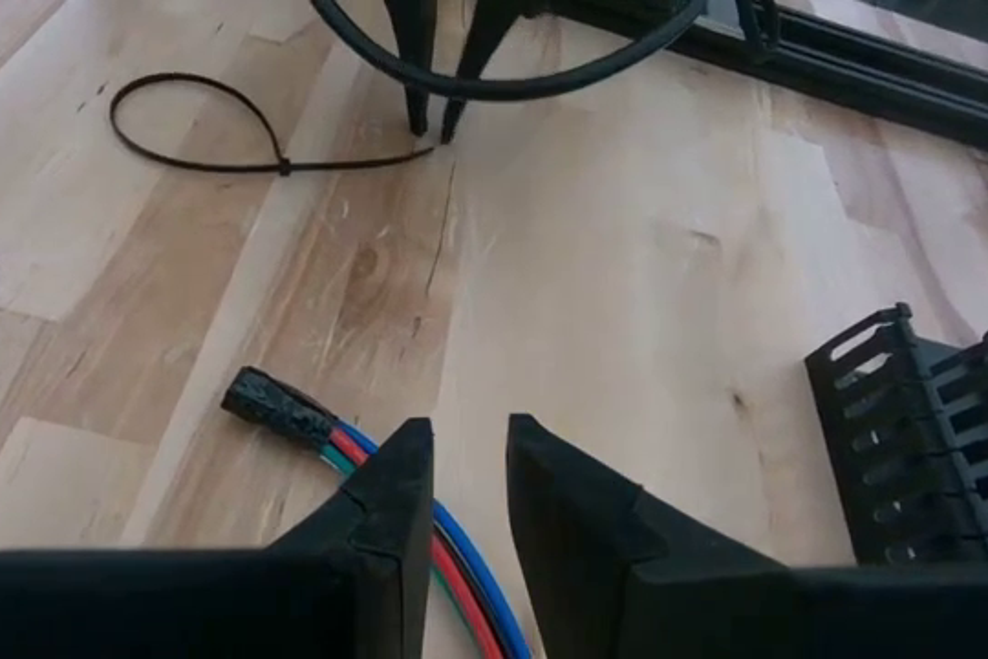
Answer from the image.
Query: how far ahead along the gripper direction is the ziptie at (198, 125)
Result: 0.189 m
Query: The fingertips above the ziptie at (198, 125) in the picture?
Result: no
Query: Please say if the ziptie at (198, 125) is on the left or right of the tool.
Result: left
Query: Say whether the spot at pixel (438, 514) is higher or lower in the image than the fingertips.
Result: lower
